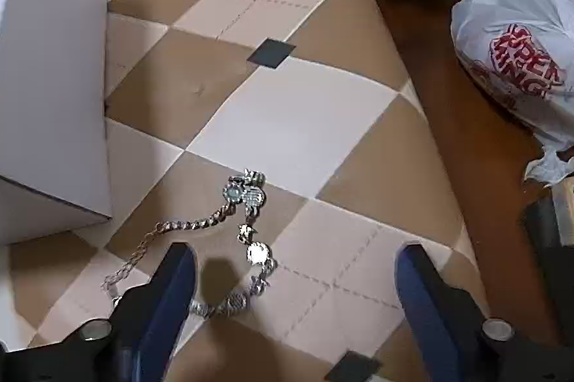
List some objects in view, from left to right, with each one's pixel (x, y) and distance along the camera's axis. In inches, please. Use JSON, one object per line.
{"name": "silver chain", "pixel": [246, 189], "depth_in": 5.5}
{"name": "black object", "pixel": [271, 54], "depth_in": 6.1}

